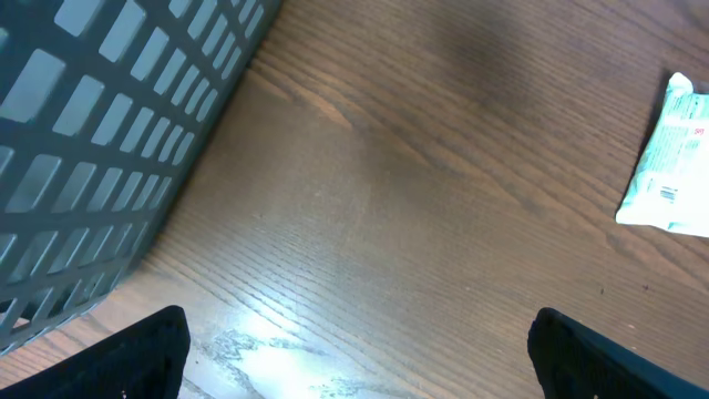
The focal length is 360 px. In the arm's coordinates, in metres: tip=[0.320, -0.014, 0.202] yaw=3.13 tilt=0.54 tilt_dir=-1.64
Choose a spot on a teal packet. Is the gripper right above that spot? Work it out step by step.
Teal packet: pixel (670, 161)
Spot straight below the gripper: (346, 261)
Gap right in the picture ≈ 0.277 m
Gap up in the picture ≈ 0.088 m
Picture right, in the arm's axes = (cos(yaw), sin(yaw)) = (cos(3.13), sin(3.13)) = (-1.000, 0.012)
Picture up, in the arm's axes = (-sin(yaw), cos(yaw)) = (-0.012, -1.000)
Move = gap right × picture right + gap up × picture up = 0.277 × (-1.000, 0.012) + 0.088 × (-0.012, -1.000) = (-0.278, -0.085) m
New position = tip + move = (0.320, -0.014) + (-0.278, -0.085) = (0.042, -0.099) m
Length of the move = √((-0.278)² + (-0.085)²) = 0.291 m
Lined up (within 0.02 m)? 0.291 ≥ 0.02, so no
